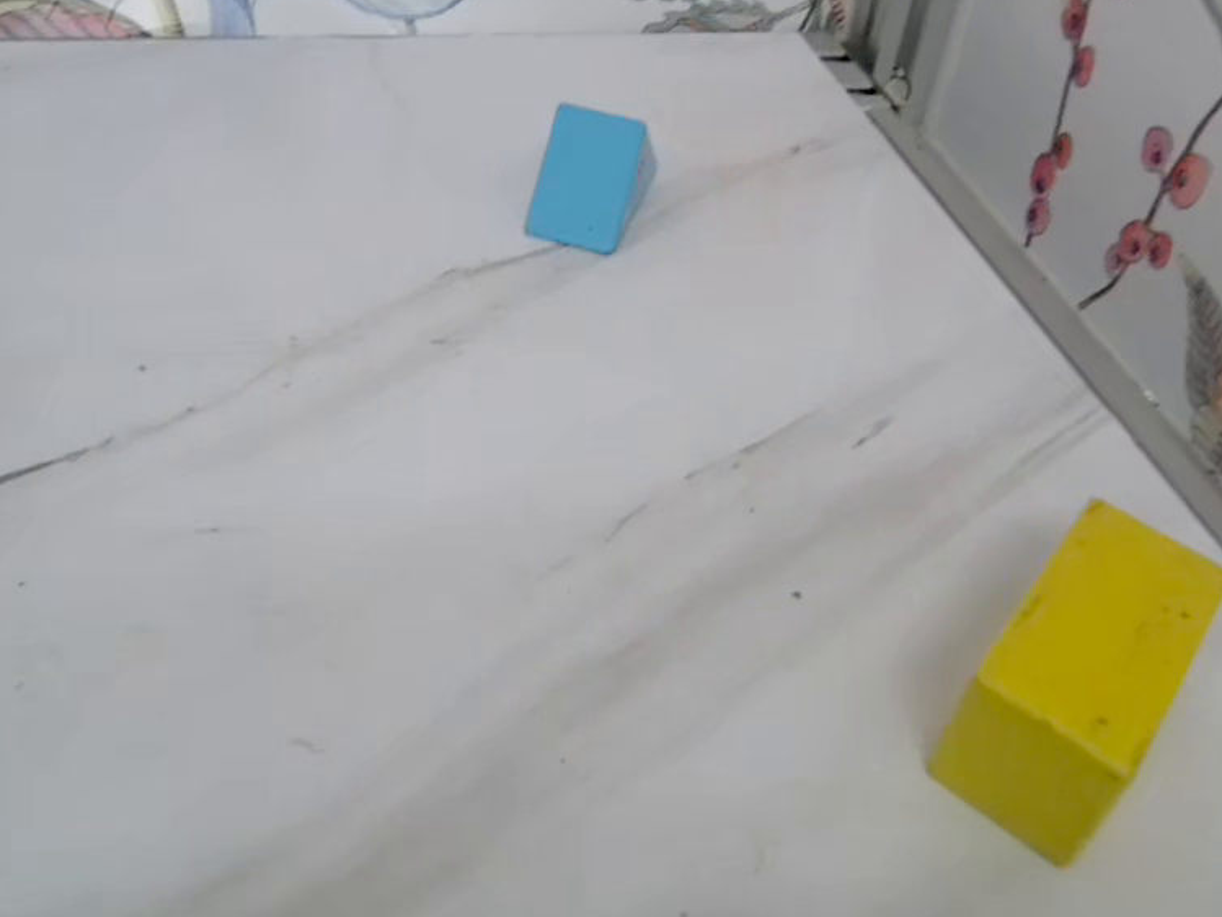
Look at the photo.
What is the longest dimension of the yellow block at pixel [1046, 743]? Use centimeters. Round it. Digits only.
7

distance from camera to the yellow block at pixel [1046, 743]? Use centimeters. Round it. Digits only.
19

